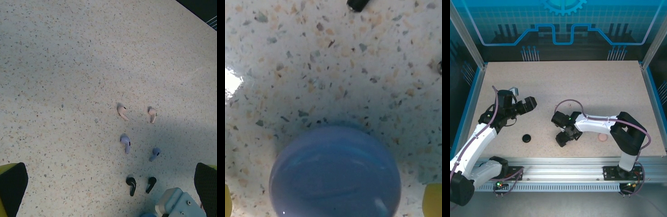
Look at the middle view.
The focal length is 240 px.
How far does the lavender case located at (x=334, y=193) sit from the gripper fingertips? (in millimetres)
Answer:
11 mm
